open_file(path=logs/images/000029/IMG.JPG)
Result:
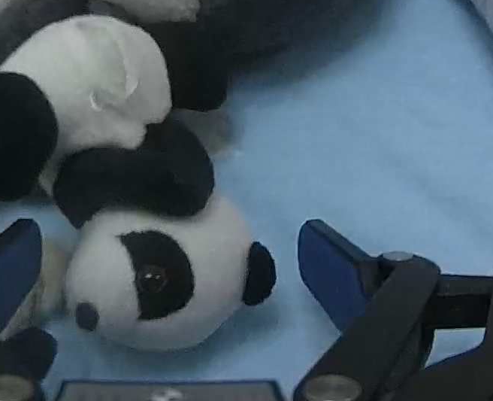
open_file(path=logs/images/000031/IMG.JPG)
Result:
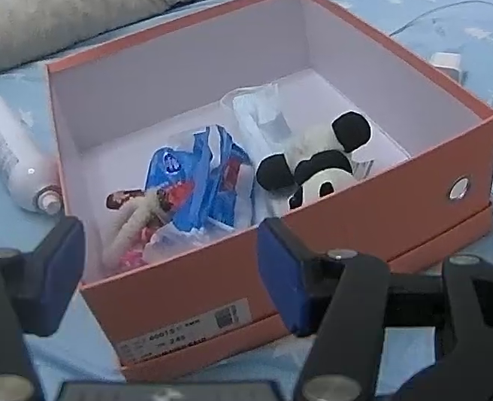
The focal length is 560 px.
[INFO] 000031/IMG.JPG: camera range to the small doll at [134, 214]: 46.5 cm
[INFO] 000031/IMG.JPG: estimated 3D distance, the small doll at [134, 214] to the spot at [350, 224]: 19.1 cm
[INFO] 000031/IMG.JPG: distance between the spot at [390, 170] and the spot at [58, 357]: 29.0 cm
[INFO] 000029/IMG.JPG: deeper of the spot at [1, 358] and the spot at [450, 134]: the spot at [450, 134]
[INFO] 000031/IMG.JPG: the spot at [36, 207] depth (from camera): 54.4 cm
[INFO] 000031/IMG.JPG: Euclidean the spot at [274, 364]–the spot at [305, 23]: 41.6 cm
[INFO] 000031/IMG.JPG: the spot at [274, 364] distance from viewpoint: 39.3 cm
